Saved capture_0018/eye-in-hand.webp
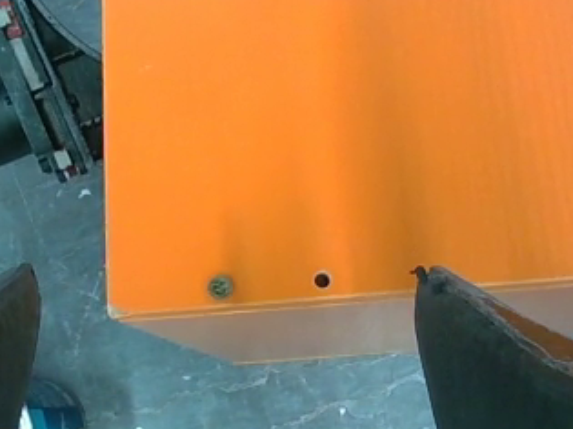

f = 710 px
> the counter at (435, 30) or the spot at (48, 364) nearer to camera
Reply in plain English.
The nearer one is the counter at (435, 30).
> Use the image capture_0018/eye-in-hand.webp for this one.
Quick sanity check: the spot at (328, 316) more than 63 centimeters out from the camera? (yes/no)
No.
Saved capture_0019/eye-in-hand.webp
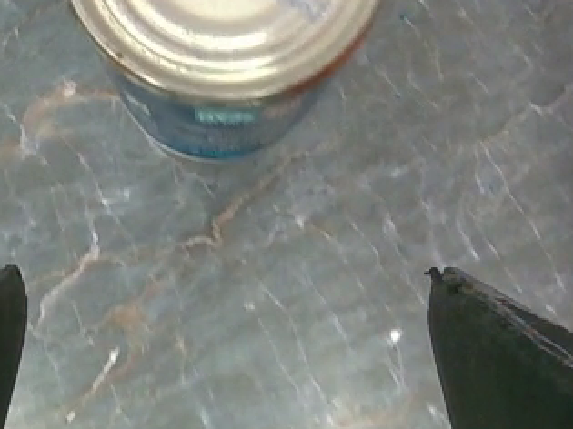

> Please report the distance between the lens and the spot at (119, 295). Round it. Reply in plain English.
Maybe 27 centimeters.
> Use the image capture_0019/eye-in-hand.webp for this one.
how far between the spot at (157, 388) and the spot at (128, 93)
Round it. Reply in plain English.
It comes to 12 centimeters.
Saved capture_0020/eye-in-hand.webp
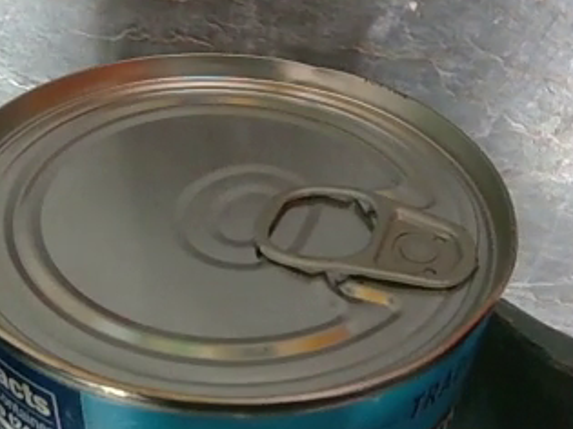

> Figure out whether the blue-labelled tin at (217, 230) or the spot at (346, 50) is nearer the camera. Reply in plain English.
The blue-labelled tin at (217, 230) sits closer.
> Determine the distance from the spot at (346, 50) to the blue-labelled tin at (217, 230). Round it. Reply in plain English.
approx 6 centimeters
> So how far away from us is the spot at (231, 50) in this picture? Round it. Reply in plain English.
Maybe 14 centimeters.
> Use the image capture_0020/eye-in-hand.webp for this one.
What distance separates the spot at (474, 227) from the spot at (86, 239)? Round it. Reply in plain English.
About 6 centimeters.
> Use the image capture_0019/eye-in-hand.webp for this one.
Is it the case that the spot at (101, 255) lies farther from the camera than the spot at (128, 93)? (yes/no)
Yes.
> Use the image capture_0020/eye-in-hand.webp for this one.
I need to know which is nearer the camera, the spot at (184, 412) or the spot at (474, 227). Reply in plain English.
Pretty sure it's the spot at (184, 412).
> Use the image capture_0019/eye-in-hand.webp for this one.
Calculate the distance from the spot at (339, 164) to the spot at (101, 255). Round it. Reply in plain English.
About 10 centimeters.
